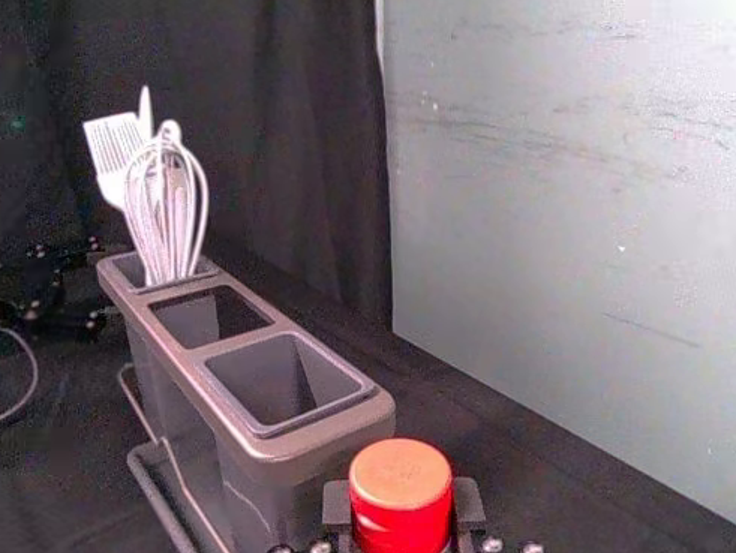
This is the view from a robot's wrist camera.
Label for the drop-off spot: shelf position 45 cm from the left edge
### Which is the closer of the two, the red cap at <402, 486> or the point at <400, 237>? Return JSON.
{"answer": "red cap at <402, 486>"}

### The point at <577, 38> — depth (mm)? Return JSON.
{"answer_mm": 676}

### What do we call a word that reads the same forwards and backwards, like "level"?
A word that reads the same in both directions is called a palindrome.

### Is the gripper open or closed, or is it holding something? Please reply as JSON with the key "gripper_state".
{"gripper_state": "closed around a red cylindrical object"}

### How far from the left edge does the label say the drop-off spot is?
45 cm

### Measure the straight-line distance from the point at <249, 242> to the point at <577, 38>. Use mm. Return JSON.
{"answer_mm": 593}

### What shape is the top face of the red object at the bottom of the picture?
Round, like a disc

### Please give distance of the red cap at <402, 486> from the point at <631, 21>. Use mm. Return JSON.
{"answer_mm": 640}

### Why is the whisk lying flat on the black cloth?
The whisk isn't lying on the cloth; it's standing upright in the far compartment of the holder.

